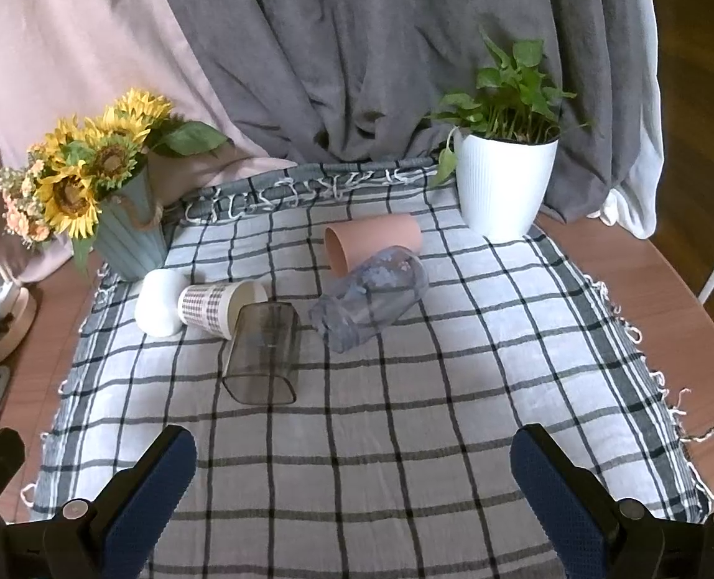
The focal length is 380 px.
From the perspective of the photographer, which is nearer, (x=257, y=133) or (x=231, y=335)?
(x=231, y=335)

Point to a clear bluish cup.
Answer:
(372, 298)

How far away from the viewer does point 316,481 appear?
29.7 cm

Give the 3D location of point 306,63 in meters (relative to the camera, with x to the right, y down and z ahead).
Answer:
(-0.070, -0.325, 0.478)

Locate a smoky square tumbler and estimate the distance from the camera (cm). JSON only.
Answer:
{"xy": [264, 354], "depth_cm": 34.0}

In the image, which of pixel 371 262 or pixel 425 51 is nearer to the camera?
pixel 371 262

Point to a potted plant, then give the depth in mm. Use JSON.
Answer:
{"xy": [506, 171], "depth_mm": 419}

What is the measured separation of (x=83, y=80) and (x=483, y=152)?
0.601 m

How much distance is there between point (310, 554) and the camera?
0.818ft

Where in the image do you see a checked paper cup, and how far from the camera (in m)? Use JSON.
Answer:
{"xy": [217, 309], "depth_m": 0.379}

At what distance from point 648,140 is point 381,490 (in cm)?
58.9

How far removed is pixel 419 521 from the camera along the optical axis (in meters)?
0.262

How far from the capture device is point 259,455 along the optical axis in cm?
31.9

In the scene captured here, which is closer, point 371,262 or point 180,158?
point 371,262

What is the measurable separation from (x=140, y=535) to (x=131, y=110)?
20.44 inches

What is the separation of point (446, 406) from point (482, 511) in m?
0.106

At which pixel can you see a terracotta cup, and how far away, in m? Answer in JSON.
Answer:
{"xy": [370, 240], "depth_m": 0.431}

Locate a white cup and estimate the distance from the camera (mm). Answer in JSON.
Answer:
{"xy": [159, 295], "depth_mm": 410}

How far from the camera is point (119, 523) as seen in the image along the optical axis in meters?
0.057

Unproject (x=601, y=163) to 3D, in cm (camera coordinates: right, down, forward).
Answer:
(34.4, -18.6, 44.3)

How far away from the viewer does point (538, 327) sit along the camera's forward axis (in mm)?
389

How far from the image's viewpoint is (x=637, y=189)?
0.475m

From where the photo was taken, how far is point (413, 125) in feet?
1.785
